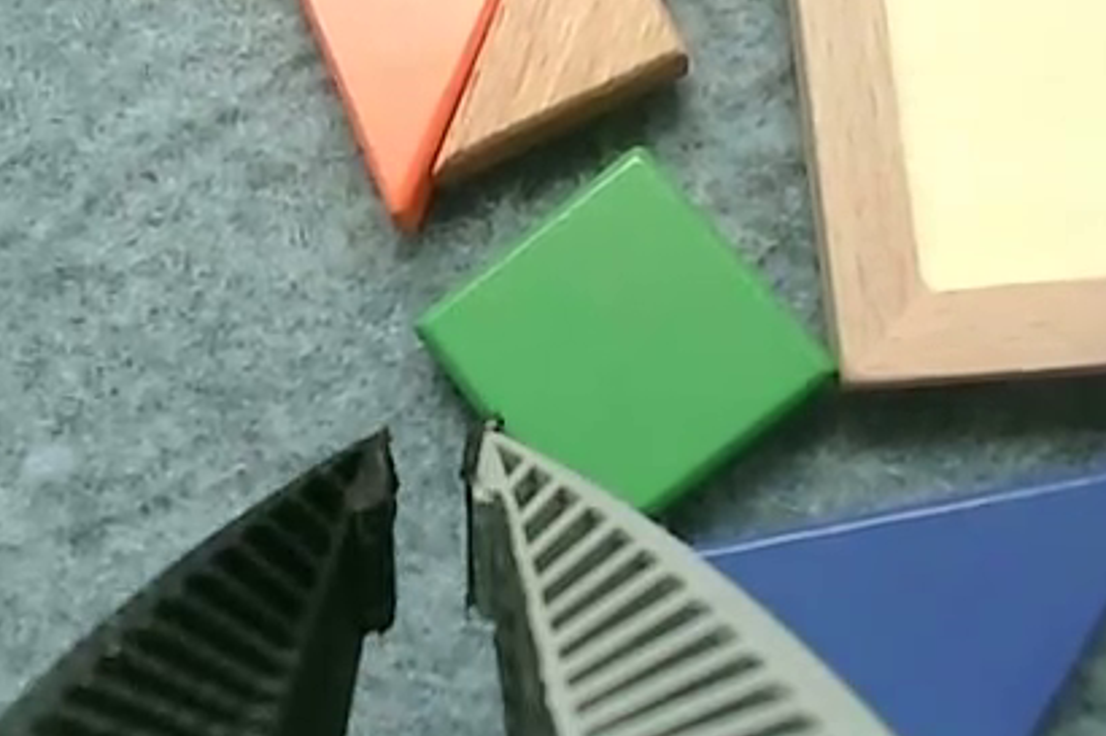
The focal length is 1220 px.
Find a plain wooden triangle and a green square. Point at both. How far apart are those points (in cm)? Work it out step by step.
Plain wooden triangle: at (584, 36), depth ≈ 14.9 cm
Green square: at (627, 346), depth ≈ 14.0 cm
Gap in the image plane ≈ 3.8 cm
Depth gap = 14.9 − 14.0 = 0.9 cm
Total distance = √(gap in the image plane² + depth gap²) = √(3.8² + 0.9²) = 3.9 cm
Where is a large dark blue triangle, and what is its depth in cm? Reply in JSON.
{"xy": [956, 607], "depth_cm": 12.8}
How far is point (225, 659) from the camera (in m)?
0.095
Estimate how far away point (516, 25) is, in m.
0.151
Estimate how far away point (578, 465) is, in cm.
13.8
